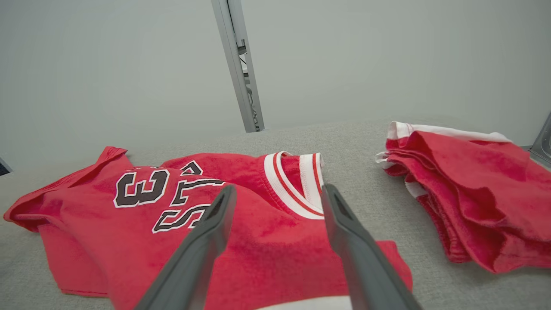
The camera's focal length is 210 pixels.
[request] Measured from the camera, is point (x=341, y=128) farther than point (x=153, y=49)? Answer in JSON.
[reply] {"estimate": false}
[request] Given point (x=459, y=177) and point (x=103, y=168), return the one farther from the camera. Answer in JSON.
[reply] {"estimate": "point (x=103, y=168)"}
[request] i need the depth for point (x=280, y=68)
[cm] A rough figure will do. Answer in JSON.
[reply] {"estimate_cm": 61}
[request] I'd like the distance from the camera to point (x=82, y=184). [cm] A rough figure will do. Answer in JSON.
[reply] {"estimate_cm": 29}
